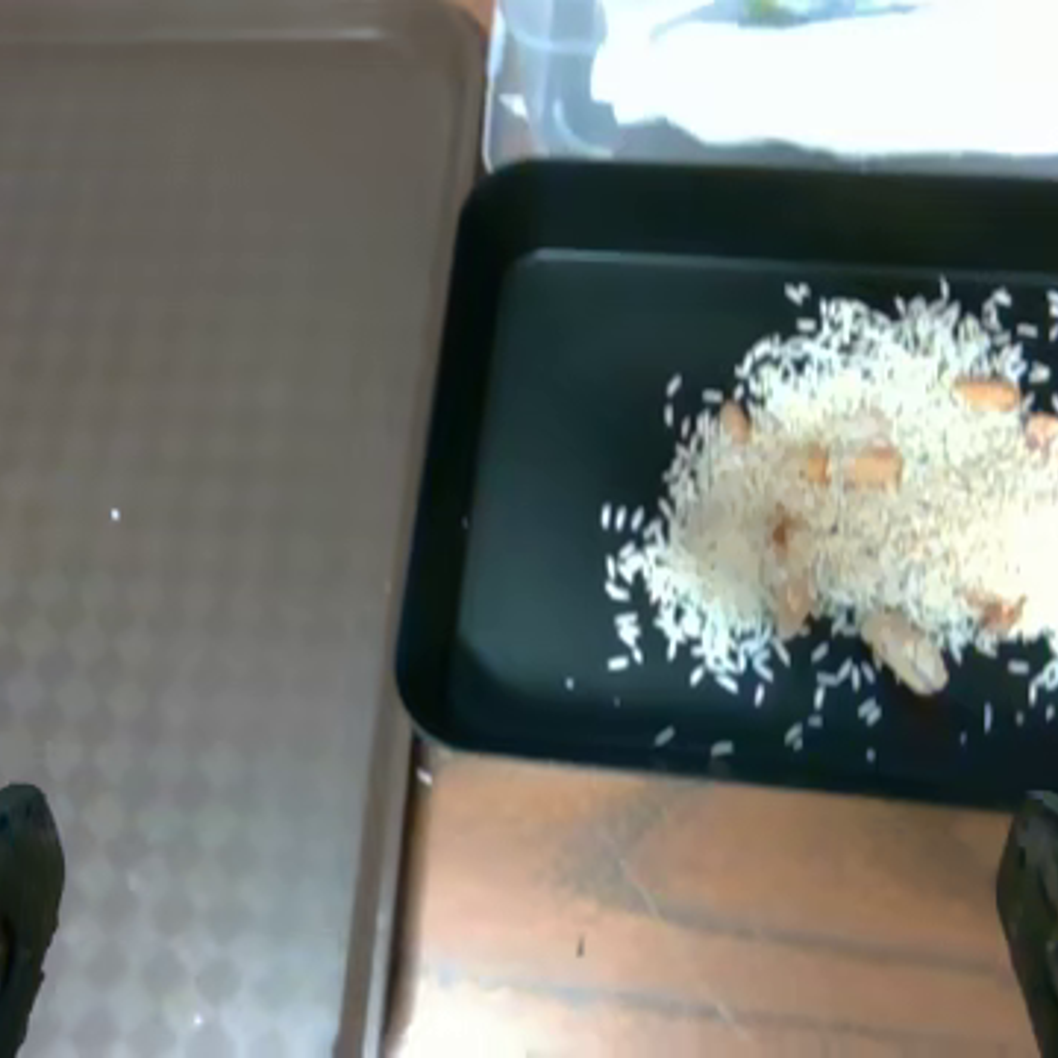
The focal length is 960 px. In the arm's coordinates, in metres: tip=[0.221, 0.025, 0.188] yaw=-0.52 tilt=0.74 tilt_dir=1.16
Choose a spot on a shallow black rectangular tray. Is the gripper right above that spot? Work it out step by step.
Shallow black rectangular tray: at (627, 263)
Spot straight below the gripper: (585, 846)
Gap right in the picture ≈ 0.017 m
Gap up in the picture ≈ 0.193 m
Picture right, in the arm's axes = (cos(yaw), sin(yaw)) = (cos(-0.52), sin(-0.52)) = (0.868, -0.497)
Picture up, in the arm's axes = (-sin(yaw), cos(yaw)) = (0.497, 0.868)
Move = gap right × picture right + gap up × picture up = 0.017 × (0.868, -0.497) + 0.193 × (0.497, 0.868) = (0.111, 0.159) m
Target = tip + move = (0.221, 0.025) + (0.111, 0.159) = (0.332, 0.184) m
Distance to move = √(0.111² + 0.159²) = 0.194 m
Lined up (within 0.02 m)? 0.194 ≥ 0.02, so no
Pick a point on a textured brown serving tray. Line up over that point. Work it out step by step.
Textured brown serving tray: at (1, 512)
Spot straight below the gripper: (585, 846)
Gap right in the picture ≈ -0.200 m
Gap up in the picture ≈ 0.107 m
Picture right, in the arm's axes = (cos(yaw), sin(yaw)) = (cos(-0.52), sin(-0.52)) = (0.868, -0.497)
Picture up, in the arm's axes = (-sin(yaw), cos(yaw)) = (0.497, 0.868)
Move = gap right × picture right + gap up × picture up = -0.200 × (0.868, -0.497) + 0.107 × (0.497, 0.868) = (-0.120, 0.192) m
Target = tip + move = (0.221, 0.025) + (-0.120, 0.192) = (0.101, 0.217) m
Distance to move = √((-0.120)² + 0.192²) = 0.226 m
Lined up before moving (within 0.02 m)? 0.226 ≥ 0.02, so no
